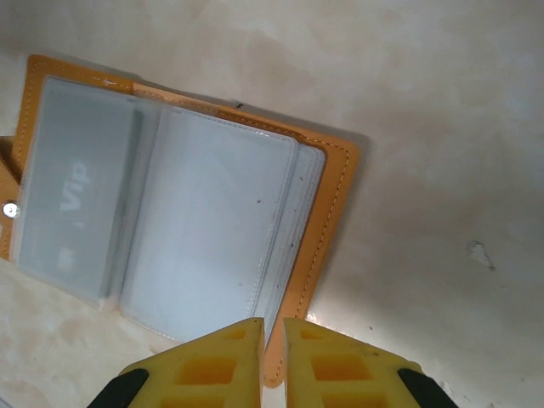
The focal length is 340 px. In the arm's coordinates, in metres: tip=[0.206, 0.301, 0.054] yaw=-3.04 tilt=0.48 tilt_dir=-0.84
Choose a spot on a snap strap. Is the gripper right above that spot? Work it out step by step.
Snap strap: pixel (8, 189)
Spot straight below the gripper: (302, 292)
Error right in the image ~ -0.144 m
Error up in the image ~ 0.041 m
Image right, in the arm's axes = (cos(yaw), sin(yaw)) = (cos(-3.04), sin(-3.04)) = (-0.995, -0.101)
Image up, in the arm's axes = (-sin(yaw), cos(yaw)) = (0.101, -0.995)
Move = error right * image right + error up * image up = -0.144 * (-0.995, -0.101) + 0.041 * (0.101, -0.995) = (0.147, -0.026) m
New position = tip + move = (0.206, 0.301) + (0.147, -0.026) = (0.353, 0.275) m
Length of the move = sqrt(0.147**2 + (-0.026)**2) = 0.149 m
Lined up (within 0.02 m)? 0.149 >= 0.02, so no
